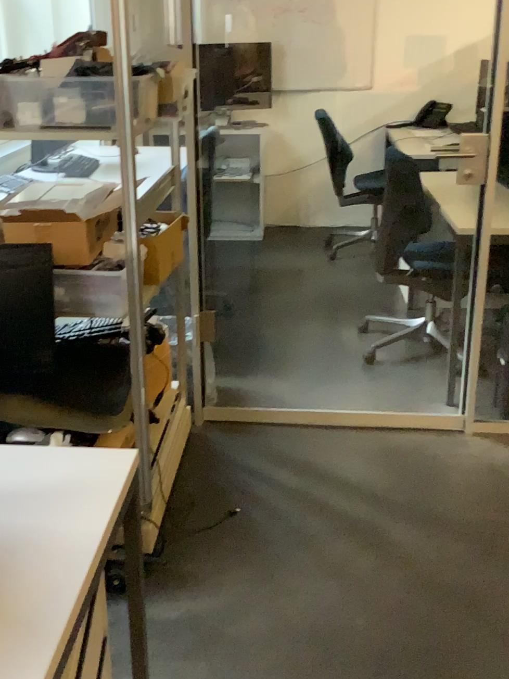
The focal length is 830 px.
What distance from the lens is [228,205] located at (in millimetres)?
2963

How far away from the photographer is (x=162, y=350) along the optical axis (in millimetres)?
2974

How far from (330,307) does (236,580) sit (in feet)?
7.39

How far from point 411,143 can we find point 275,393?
115 cm

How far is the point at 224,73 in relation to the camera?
280 cm

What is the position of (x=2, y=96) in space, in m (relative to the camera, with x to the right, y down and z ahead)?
(-0.69, -0.66, 2.21)

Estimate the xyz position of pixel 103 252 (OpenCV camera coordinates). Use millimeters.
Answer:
(-441, -252, 2393)

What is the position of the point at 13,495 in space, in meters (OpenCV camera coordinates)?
(-0.40, 0.26, 1.39)

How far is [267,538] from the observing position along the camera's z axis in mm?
2546

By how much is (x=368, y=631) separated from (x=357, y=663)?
12 centimetres

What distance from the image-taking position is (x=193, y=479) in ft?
9.40

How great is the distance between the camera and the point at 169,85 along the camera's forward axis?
2.43 metres

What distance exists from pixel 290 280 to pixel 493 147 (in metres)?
2.37

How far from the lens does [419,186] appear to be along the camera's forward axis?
11.0 ft

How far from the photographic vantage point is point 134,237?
244 centimetres

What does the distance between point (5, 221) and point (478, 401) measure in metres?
1.83

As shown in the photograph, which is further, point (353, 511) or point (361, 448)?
point (361, 448)

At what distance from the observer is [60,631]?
1094 mm

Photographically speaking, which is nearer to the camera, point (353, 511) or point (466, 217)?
point (353, 511)

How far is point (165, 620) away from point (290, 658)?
35 centimetres
